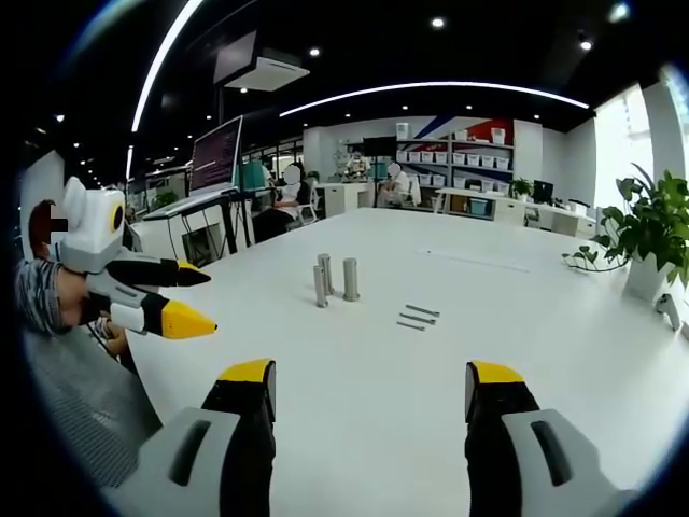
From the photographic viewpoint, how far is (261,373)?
12.1cm

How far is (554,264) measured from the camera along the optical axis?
460 mm

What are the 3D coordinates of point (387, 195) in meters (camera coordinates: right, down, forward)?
(0.532, -1.279, 4.124)

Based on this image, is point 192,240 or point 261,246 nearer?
point 261,246

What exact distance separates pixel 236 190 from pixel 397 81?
4.087m

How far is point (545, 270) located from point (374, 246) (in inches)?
18.11

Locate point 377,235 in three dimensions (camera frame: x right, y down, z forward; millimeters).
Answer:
(58, -88, 702)

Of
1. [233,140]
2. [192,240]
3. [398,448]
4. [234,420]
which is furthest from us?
[192,240]

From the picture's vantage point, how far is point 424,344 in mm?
254

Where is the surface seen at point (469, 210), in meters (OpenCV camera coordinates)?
(2.266, -1.085, 4.180)

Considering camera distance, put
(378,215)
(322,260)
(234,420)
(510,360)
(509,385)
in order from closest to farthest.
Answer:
(234,420) → (509,385) → (510,360) → (322,260) → (378,215)

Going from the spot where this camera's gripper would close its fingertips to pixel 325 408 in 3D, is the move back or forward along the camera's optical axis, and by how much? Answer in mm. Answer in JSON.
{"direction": "forward", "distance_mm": 49}

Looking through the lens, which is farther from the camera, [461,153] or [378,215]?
[461,153]

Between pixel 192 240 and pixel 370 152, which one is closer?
pixel 192 240

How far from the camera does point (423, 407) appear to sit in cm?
17.1

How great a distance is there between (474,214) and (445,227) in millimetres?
3947

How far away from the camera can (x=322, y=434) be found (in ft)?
0.490

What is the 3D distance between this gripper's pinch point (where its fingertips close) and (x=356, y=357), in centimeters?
12.2

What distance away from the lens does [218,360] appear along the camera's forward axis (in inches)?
8.61

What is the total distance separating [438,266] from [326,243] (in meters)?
0.310

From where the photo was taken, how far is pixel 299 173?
8.246ft

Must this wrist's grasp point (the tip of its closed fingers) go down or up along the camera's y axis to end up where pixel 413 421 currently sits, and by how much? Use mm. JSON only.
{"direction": "down", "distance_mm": 74}

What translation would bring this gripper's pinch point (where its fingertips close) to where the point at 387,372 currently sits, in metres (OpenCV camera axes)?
(0.025, 0.050, 0.091)

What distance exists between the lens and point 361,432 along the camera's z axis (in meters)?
0.152

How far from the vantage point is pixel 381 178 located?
12.727ft

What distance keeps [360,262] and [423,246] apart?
7.95 inches

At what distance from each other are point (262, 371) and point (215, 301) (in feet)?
0.965
